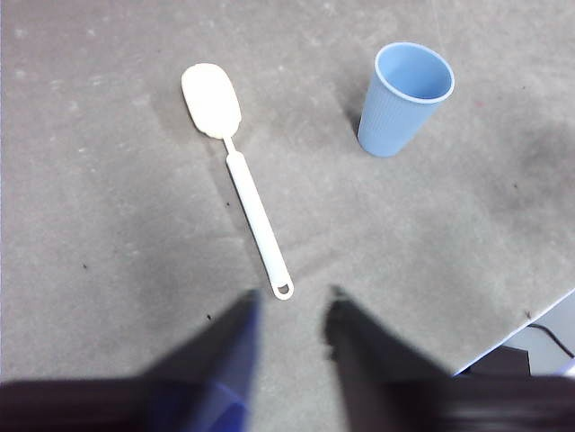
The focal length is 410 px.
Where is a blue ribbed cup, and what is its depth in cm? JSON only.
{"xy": [411, 80], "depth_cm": 44.8}
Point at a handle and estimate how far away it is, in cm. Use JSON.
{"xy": [270, 252], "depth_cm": 39.5}
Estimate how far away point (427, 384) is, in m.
0.060
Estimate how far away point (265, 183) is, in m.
0.451
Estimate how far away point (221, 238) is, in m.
0.411
